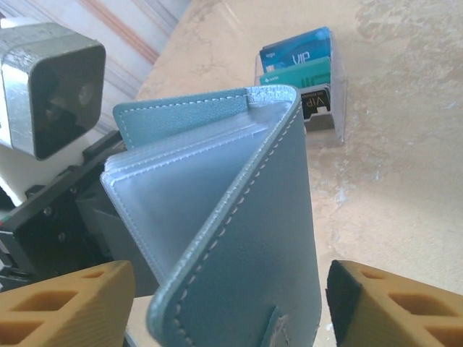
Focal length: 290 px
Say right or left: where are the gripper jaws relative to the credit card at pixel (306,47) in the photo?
left
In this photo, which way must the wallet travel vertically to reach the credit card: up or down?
up
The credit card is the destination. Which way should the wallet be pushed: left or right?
right
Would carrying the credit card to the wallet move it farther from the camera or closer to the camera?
closer
